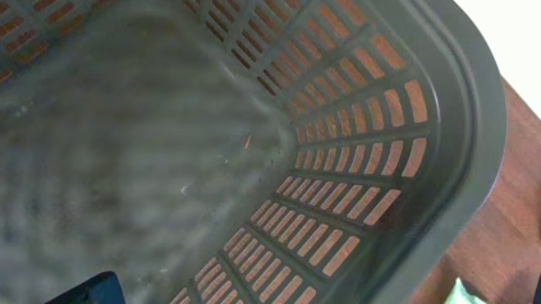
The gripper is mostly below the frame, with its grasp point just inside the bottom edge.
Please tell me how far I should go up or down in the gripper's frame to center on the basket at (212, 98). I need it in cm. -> down 6.8
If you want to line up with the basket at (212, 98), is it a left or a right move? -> left
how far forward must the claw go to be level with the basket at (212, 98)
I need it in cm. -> 32.5
